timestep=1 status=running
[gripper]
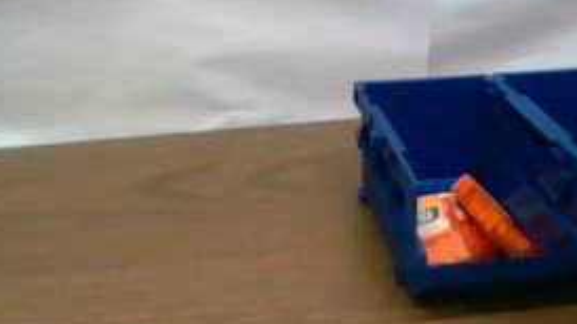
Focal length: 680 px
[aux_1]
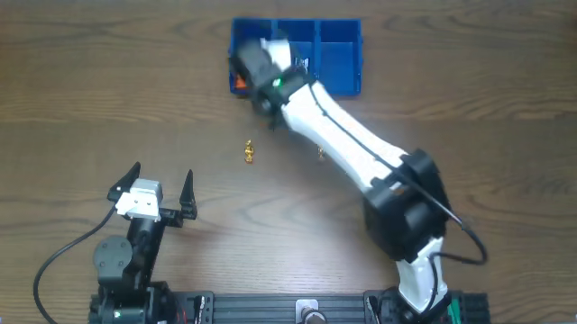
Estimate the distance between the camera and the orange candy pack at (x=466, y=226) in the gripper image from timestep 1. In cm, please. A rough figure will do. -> 41 cm
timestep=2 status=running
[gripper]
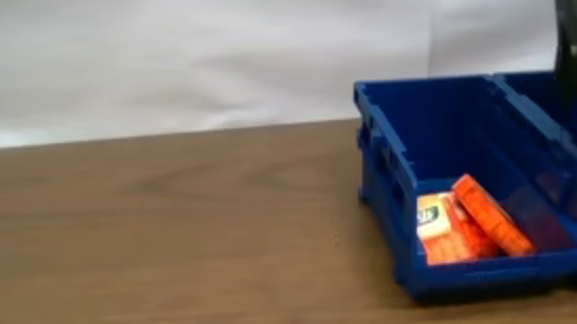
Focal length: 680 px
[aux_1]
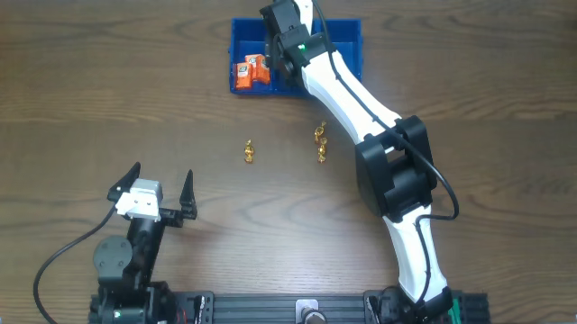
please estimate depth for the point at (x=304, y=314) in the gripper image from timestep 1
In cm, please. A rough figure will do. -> 39 cm
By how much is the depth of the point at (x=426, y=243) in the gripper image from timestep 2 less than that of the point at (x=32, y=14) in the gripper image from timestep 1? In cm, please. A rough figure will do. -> 17 cm
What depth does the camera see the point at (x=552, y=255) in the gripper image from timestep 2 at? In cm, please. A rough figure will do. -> 37 cm
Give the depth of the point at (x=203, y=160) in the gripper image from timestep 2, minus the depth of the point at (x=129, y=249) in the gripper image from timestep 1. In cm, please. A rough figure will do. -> 12 cm
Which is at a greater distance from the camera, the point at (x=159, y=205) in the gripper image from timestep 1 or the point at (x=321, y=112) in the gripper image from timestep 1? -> the point at (x=321, y=112) in the gripper image from timestep 1
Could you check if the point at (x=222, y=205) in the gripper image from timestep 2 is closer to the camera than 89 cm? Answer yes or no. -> yes
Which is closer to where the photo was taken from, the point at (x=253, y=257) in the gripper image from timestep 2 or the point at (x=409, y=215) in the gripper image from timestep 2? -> the point at (x=409, y=215) in the gripper image from timestep 2
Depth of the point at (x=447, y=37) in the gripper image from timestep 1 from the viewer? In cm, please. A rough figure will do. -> 61 cm
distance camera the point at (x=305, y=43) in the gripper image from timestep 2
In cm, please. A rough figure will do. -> 60 cm
